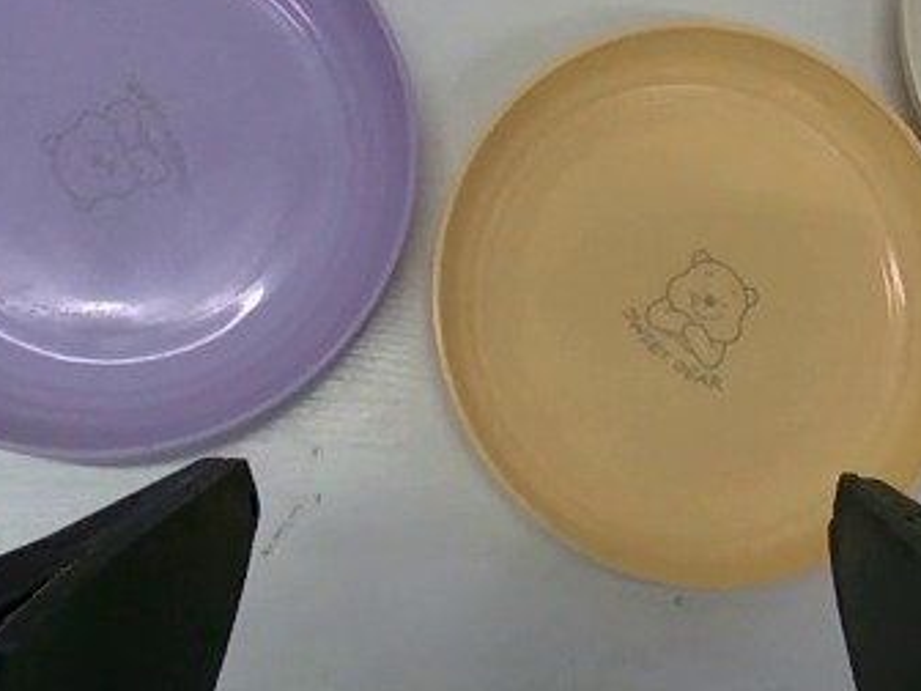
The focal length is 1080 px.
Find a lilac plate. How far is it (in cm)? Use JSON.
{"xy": [80, 143], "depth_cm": 34.9}
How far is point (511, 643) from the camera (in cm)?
37.3
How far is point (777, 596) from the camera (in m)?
0.395
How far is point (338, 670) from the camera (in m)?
0.360
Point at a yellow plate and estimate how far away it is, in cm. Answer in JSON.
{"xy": [703, 300], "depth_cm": 39.4}
